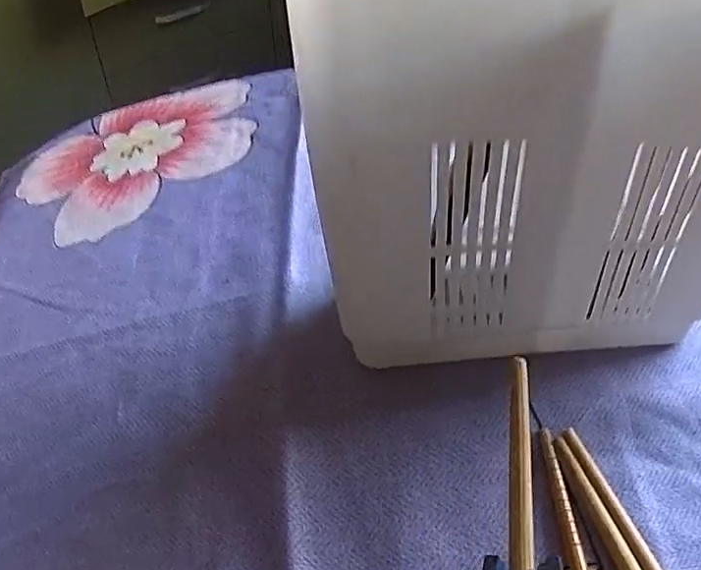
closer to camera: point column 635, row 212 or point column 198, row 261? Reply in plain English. Point column 635, row 212 is closer to the camera.
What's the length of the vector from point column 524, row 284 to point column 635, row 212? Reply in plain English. About 4.2 cm.
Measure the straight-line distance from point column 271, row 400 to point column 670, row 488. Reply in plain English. 14.3 cm
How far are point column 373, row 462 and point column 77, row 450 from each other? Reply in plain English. Around 11.9 cm.
